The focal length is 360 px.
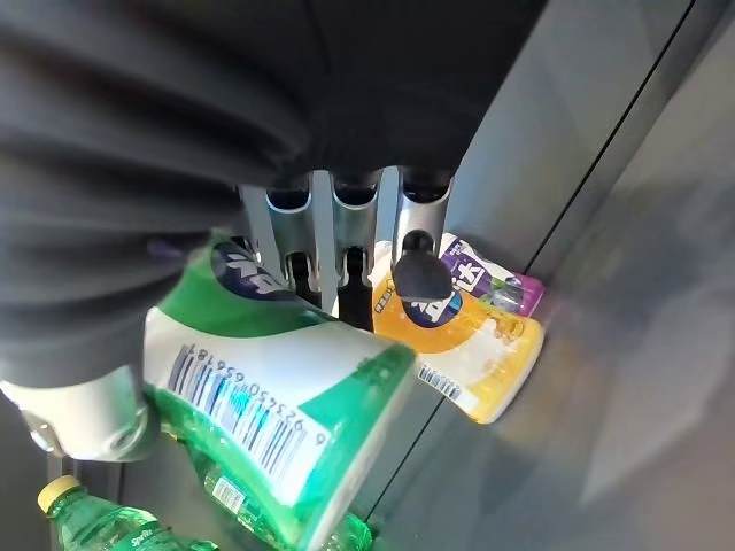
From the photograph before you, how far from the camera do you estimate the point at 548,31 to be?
247 mm

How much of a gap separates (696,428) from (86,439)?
0.141 m

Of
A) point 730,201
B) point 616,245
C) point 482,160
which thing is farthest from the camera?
point 482,160

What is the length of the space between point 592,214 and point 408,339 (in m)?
0.172

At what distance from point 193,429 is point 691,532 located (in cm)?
10.5

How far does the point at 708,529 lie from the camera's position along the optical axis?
67 millimetres

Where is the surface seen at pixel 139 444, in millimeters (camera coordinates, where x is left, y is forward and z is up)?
(50, 87, -36)

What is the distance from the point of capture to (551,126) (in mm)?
260

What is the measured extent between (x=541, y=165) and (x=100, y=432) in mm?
301

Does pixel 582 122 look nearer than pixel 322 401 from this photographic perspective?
No

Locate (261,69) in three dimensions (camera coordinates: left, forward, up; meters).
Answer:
(0.013, 0.052, 0.032)

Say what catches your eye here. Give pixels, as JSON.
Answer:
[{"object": "orange canister", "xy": [466, 333]}]

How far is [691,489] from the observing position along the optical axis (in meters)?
0.078

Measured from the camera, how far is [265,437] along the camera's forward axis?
0.241 ft

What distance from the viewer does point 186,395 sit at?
82 millimetres

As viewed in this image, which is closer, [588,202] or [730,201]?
[730,201]

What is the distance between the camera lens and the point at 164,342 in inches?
3.42

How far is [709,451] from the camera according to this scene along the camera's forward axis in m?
0.081
